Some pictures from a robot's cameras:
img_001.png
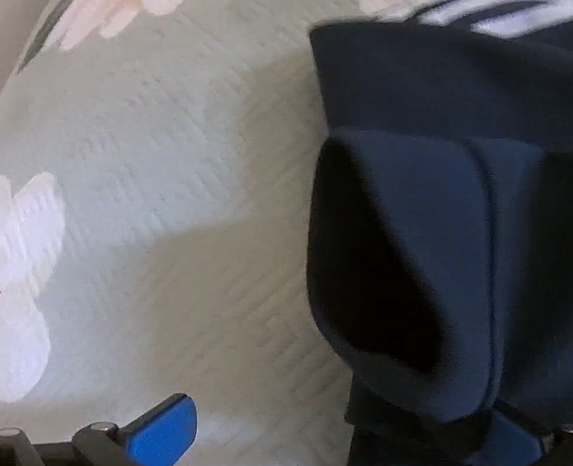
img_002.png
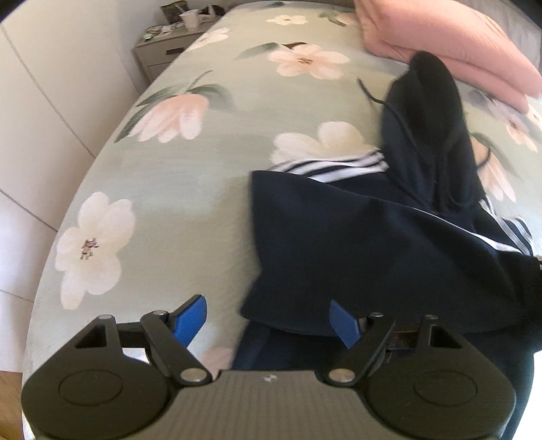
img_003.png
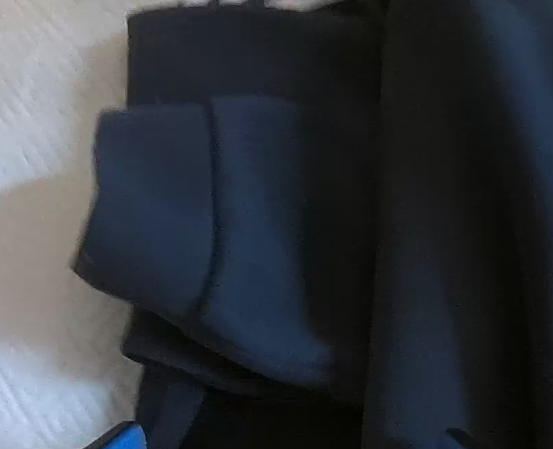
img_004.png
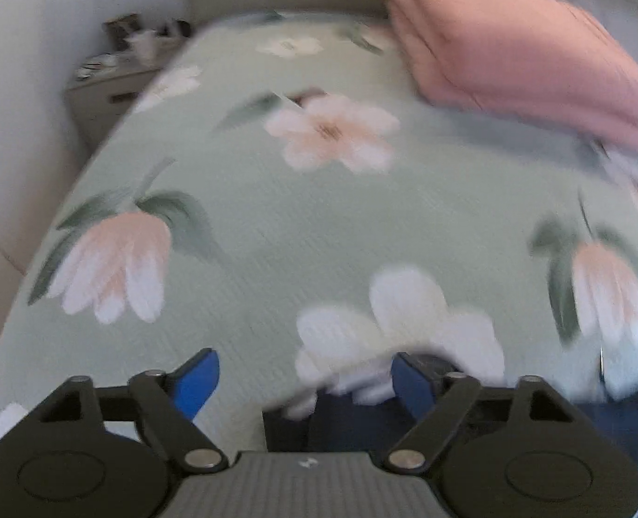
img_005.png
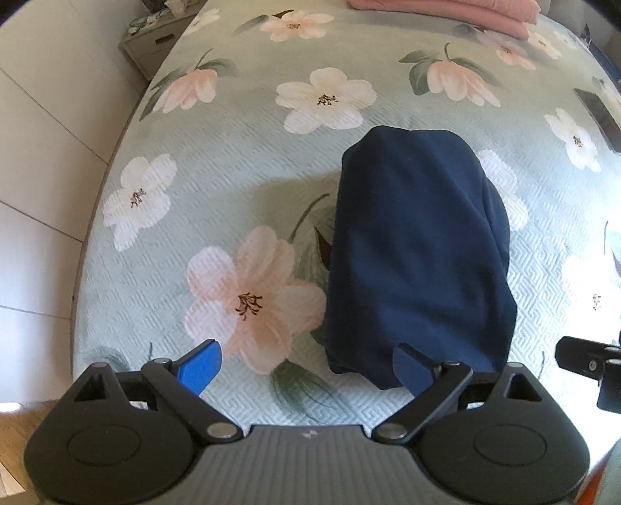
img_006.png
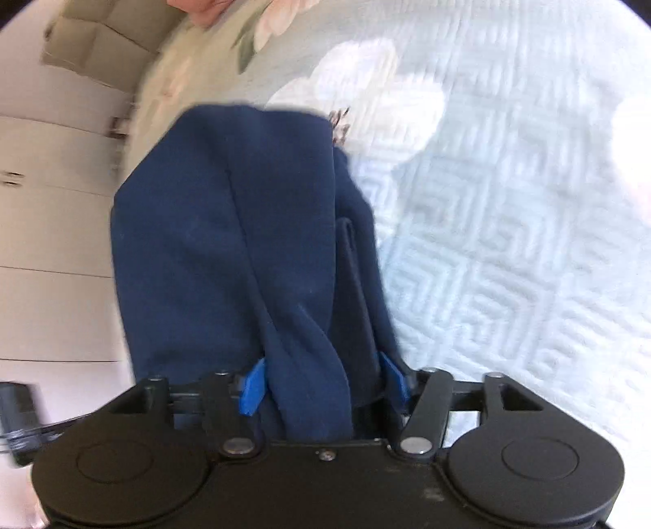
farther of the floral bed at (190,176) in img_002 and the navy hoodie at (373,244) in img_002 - the floral bed
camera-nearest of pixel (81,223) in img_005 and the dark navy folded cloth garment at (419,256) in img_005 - the dark navy folded cloth garment at (419,256) in img_005
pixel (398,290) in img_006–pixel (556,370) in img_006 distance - 10.9 centimetres
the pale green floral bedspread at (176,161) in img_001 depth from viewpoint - 25.0 centimetres
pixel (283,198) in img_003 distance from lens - 19.7 centimetres
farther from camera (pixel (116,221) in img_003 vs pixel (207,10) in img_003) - pixel (207,10) in img_003
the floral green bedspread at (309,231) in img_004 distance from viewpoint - 38.4 centimetres
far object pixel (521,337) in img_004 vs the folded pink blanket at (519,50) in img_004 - the folded pink blanket at (519,50) in img_004
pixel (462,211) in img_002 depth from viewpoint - 30.5 centimetres
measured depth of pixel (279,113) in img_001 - 23.9 centimetres
